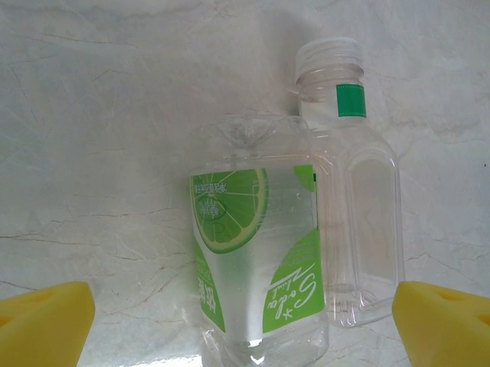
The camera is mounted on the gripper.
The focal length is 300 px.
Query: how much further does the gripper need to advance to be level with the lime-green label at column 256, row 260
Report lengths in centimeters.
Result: 3.3 cm.
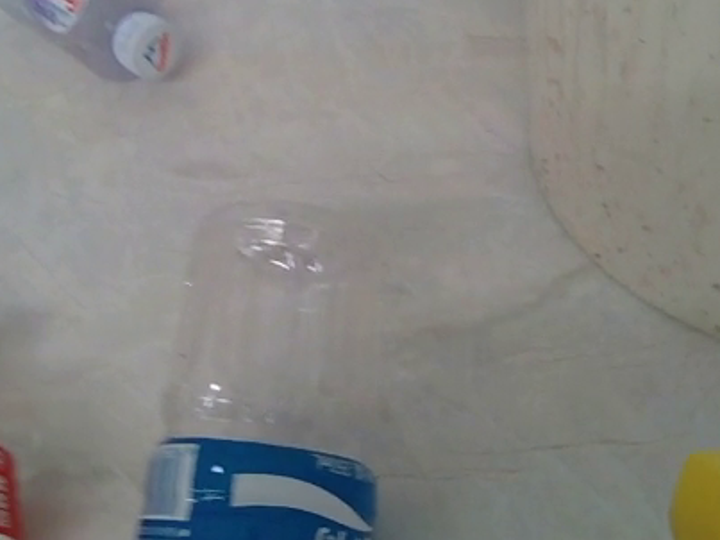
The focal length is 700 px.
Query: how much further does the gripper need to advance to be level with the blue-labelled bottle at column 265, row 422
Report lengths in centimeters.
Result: 7.8 cm.
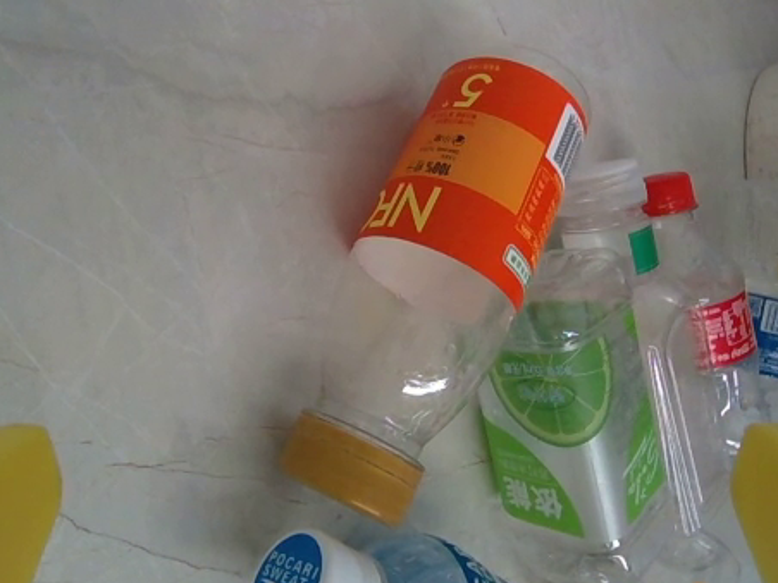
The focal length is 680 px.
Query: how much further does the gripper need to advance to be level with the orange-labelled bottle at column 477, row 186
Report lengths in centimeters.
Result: 12.1 cm.
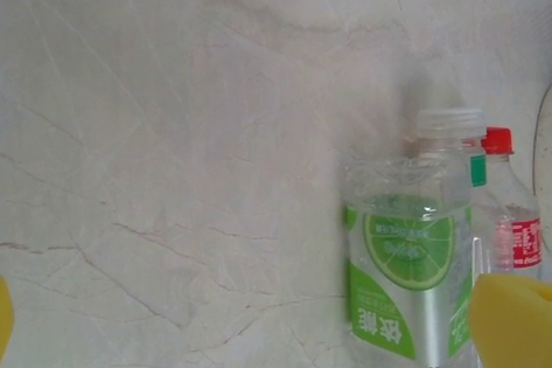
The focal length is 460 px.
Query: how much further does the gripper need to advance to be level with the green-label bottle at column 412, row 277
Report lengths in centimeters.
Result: 10.1 cm.
